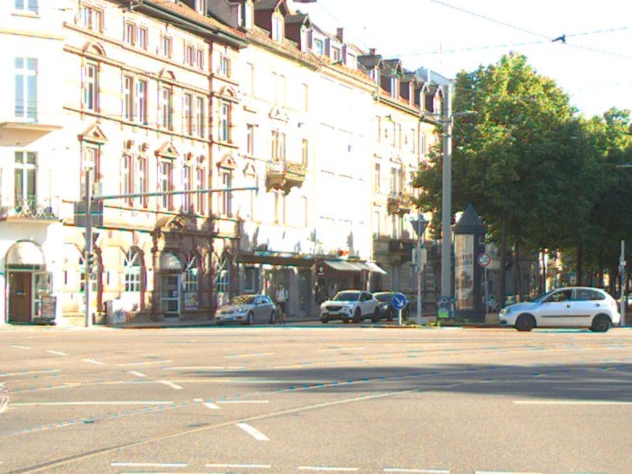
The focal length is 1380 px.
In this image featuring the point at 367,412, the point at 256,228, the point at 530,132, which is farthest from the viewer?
the point at 256,228

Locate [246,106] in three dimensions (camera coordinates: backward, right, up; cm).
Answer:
(-7841, -384, 699)

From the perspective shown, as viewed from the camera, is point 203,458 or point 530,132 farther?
point 530,132

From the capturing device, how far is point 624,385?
1886 centimetres

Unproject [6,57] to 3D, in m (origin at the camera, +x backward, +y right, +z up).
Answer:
(-59.18, -12.79, 7.11)

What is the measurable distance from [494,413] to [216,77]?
60802 mm

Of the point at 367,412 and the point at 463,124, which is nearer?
the point at 367,412

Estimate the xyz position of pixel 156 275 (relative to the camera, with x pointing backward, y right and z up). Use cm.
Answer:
(-6851, -774, -183)

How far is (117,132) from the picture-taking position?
6495 centimetres

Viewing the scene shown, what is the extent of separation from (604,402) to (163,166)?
54756 millimetres

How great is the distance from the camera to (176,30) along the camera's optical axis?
70.9m

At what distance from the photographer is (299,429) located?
13375 millimetres

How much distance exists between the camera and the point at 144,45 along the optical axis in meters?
68.2

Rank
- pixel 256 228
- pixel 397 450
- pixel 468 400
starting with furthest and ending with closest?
pixel 256 228, pixel 468 400, pixel 397 450

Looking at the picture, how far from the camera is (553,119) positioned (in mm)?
69309

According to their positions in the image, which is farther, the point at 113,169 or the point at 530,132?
the point at 530,132

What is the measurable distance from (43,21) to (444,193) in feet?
60.9

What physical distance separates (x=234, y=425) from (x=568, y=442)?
3.42 m

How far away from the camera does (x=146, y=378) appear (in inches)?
827

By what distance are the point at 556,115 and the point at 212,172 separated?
732 inches

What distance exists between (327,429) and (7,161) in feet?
157

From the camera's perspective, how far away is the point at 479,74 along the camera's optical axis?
70689mm

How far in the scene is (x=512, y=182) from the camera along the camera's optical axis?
69987 mm
